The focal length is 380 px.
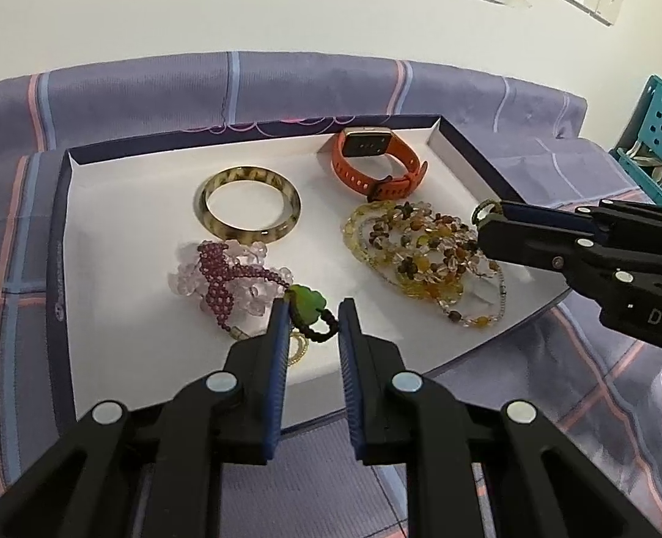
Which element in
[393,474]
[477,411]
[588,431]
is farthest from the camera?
[588,431]

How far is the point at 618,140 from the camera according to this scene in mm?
709

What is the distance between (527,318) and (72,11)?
14.86 inches

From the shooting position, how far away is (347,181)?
0.839 ft

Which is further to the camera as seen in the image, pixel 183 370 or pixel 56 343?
pixel 183 370

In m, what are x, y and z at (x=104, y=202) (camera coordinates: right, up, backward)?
(-0.140, 0.038, -0.199)

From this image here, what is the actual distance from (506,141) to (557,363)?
259 mm

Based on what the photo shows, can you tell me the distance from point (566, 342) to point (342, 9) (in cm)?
32.7

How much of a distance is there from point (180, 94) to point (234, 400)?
27.0 centimetres

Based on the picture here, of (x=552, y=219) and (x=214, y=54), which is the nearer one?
(x=552, y=219)

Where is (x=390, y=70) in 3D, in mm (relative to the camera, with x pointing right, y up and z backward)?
(61, 192, -328)

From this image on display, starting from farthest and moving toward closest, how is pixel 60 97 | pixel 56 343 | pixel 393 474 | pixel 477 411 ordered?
1. pixel 60 97
2. pixel 393 474
3. pixel 56 343
4. pixel 477 411

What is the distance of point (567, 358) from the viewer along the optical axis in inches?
8.38

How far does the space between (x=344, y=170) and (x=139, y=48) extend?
19.8 cm

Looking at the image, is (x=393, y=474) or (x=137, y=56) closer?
(x=393, y=474)

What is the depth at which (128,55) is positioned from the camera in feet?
0.778

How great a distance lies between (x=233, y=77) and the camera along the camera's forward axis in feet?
0.896

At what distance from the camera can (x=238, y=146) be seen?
0.789 ft

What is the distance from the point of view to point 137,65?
0.239m

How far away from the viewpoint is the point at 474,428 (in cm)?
7.5

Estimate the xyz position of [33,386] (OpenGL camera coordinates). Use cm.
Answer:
(-13.7, -6.2, -12.9)

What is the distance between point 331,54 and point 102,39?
0.208m

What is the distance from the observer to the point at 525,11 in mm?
336
